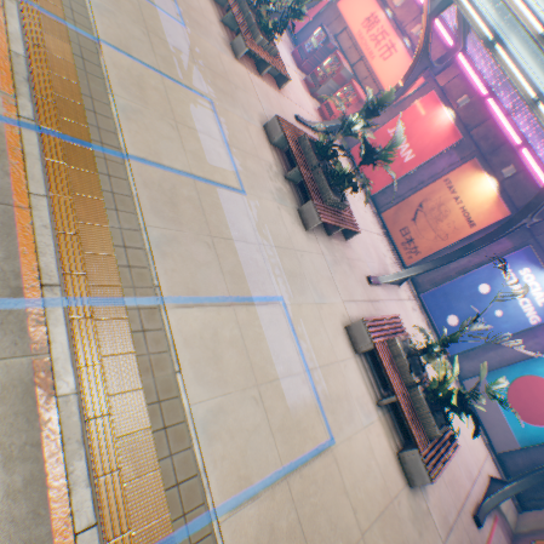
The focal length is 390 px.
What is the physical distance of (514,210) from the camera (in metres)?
13.9

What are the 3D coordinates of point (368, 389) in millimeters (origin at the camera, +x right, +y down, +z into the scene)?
(2432, 2896, 9749)

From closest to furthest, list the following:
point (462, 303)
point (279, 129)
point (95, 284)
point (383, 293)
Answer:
point (95, 284) < point (279, 129) < point (383, 293) < point (462, 303)

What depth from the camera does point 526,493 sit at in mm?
13515

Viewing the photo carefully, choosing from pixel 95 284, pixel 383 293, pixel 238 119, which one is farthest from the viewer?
pixel 383 293

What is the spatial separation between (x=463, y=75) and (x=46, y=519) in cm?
1824

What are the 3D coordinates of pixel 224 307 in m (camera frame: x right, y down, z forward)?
(-0.85, 0.62, 7.18)

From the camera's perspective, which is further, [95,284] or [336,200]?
[336,200]

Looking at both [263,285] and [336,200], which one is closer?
[263,285]

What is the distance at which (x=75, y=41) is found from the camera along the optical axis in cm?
744

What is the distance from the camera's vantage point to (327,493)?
23.0ft

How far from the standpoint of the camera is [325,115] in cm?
1789

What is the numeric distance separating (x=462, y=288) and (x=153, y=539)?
44.8 ft

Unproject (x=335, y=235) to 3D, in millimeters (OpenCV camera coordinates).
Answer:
(2094, -1236, 12670)

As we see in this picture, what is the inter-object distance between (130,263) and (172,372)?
179cm

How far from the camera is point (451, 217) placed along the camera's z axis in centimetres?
1515

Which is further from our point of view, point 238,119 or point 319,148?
point 319,148

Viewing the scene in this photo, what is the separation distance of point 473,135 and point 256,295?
12243mm

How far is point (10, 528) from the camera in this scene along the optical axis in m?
3.77

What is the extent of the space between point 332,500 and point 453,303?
10.4 metres

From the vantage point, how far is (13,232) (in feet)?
16.3

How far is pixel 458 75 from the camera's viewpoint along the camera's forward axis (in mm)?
15248

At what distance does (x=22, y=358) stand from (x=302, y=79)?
720 inches
